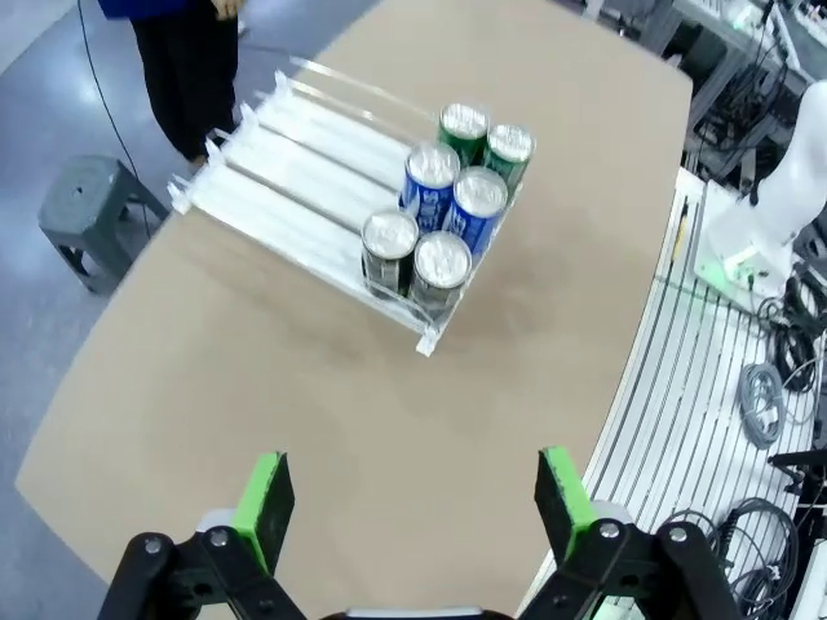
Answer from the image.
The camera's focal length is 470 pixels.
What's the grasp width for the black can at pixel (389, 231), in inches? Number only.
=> 1.8
